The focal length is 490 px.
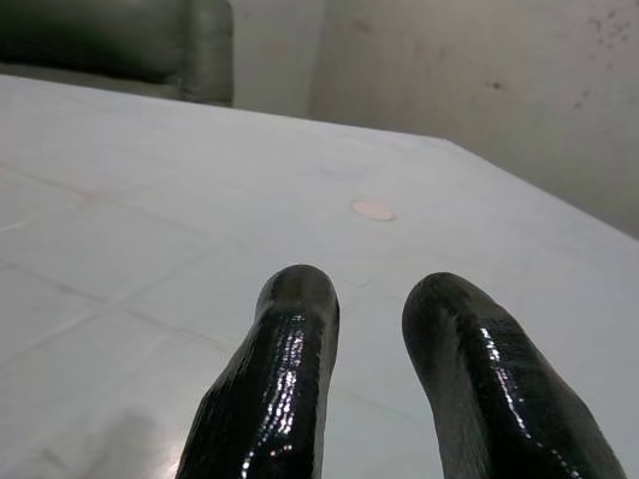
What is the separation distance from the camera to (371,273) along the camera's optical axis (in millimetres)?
376

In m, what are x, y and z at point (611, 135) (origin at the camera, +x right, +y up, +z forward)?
(0.504, 0.180, 0.822)

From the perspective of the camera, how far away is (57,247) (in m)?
0.32

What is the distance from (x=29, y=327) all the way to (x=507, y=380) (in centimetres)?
25.6

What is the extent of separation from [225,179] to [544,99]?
0.67m

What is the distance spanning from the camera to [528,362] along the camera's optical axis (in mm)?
66

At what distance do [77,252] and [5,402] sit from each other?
0.434ft

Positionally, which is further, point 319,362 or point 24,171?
point 24,171

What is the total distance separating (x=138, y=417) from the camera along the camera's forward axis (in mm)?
214

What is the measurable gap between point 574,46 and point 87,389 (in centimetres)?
93.0

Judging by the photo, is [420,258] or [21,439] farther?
[420,258]

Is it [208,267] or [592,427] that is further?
[208,267]

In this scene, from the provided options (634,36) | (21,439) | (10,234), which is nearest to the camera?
(21,439)

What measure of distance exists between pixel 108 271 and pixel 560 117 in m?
0.83

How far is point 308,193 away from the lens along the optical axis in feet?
1.66

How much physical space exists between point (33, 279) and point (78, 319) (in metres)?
0.05

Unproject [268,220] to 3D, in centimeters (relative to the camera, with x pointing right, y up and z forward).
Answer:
(-4.3, 1.6, 42.5)

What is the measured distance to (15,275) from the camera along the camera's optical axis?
0.29m

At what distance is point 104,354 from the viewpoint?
9.62 inches

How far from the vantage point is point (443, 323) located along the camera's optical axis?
82 mm

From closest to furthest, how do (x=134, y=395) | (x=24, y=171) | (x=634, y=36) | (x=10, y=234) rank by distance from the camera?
(x=134, y=395) → (x=10, y=234) → (x=24, y=171) → (x=634, y=36)

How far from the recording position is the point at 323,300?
87 millimetres

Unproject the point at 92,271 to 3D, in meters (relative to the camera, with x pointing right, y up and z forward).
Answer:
(-0.140, -0.020, 0.306)
